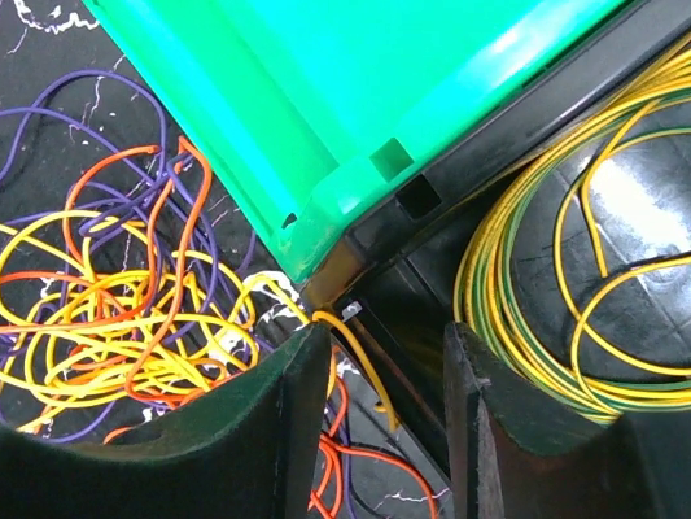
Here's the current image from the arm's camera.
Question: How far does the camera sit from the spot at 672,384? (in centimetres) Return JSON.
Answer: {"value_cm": 16.2}

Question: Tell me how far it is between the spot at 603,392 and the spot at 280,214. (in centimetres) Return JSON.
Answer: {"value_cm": 11.2}

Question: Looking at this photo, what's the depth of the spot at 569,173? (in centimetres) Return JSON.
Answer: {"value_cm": 17.0}

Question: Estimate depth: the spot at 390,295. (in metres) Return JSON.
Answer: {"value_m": 0.178}

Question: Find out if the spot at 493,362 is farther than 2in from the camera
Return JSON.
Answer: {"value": true}

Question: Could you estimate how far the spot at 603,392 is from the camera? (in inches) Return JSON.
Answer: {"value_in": 6.5}

